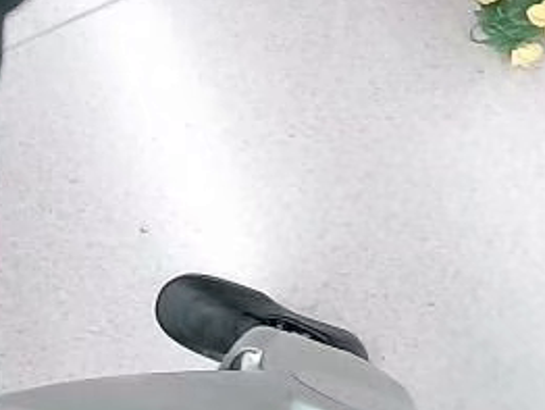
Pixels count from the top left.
please estimate depth for point x=539, y=180
Use cm. Number only.
63.2
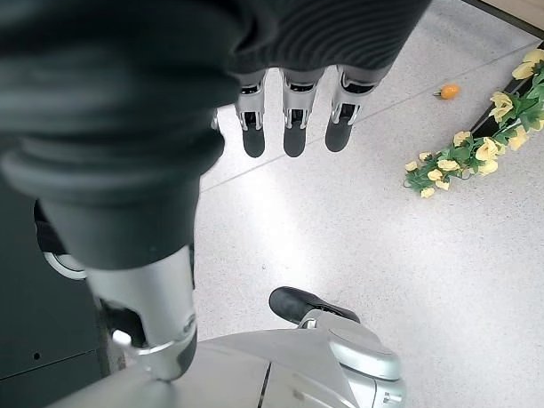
please estimate depth for point x=406, y=92
Use cm. Number only.
70.1
